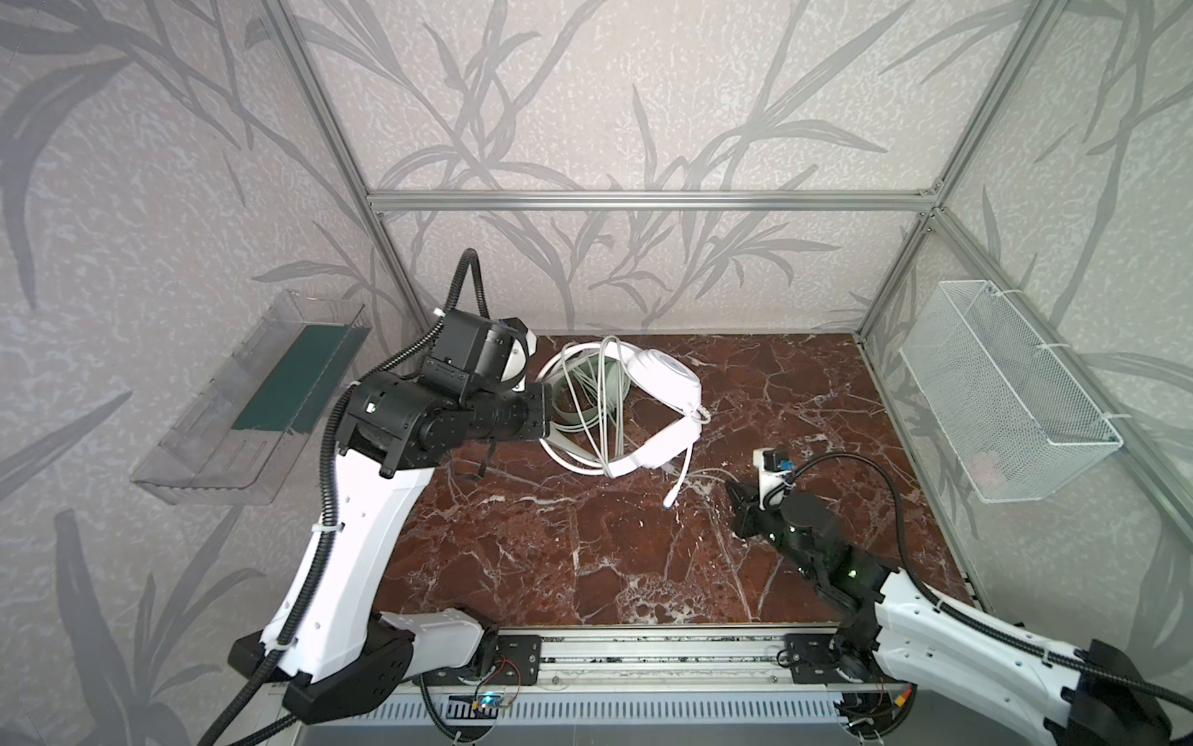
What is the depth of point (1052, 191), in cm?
73.6
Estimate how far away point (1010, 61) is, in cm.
76.7
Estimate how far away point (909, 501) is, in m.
0.94
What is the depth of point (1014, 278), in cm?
80.6
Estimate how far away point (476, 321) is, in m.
0.42
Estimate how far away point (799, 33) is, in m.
0.76
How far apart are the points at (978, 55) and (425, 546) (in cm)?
132.5
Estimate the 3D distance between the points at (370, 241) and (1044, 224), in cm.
128.0
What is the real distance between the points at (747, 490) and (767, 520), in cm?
5.7
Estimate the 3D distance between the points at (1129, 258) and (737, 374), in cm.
68.5
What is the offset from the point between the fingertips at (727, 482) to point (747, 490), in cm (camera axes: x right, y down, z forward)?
1.6, -0.3, -7.2
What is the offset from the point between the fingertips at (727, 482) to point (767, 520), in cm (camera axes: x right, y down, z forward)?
3.5, 3.2, -11.2
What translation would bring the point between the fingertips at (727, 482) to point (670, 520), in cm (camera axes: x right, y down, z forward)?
-9.4, 10.0, 9.7
